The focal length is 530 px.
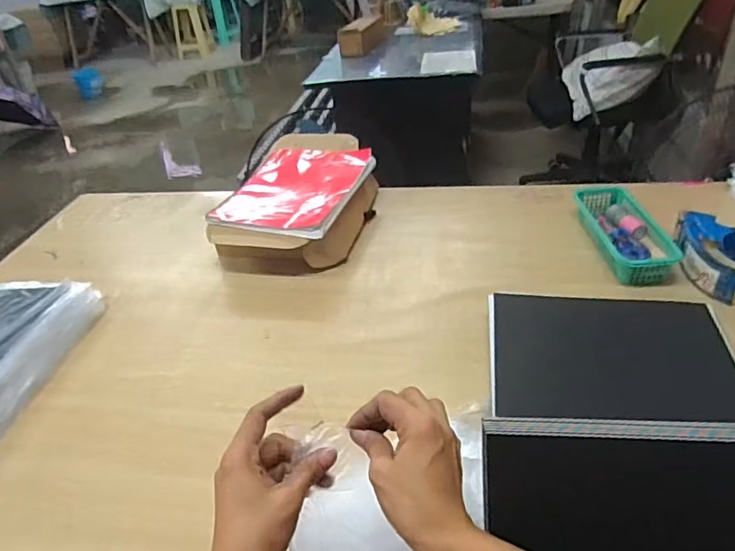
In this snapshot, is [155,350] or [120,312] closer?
[155,350]

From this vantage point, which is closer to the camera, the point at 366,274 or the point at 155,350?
the point at 155,350

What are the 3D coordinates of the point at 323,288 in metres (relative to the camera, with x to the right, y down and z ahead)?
(-0.072, 0.021, 0.865)

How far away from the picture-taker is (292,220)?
2.859ft

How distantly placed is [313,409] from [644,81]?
8.104ft

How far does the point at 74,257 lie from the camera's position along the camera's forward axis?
1049mm

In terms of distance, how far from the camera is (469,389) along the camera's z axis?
2.110ft

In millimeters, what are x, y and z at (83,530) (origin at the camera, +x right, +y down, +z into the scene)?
(-303, 272, 558)

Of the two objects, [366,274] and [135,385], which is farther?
[366,274]

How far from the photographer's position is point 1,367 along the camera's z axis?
69.7cm

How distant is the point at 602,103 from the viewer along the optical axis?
8.418 feet

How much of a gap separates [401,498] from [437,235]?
2.154ft

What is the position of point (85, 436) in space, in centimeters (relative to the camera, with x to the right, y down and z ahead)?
(-34.6, 19.8, 64.3)

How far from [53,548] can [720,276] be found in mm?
886

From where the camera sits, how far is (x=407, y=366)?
70.3cm

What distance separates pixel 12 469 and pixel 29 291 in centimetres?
32.7

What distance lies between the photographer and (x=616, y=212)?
894 millimetres

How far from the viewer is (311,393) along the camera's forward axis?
67.6 cm

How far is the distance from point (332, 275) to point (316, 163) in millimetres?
326

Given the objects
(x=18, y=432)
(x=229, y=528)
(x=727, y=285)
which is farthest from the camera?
(x=727, y=285)

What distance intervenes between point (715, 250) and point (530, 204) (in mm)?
339

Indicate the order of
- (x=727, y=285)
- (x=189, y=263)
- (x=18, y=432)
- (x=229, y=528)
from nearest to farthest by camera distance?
(x=229, y=528) → (x=18, y=432) → (x=727, y=285) → (x=189, y=263)

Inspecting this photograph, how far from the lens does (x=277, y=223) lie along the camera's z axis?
34.09 inches
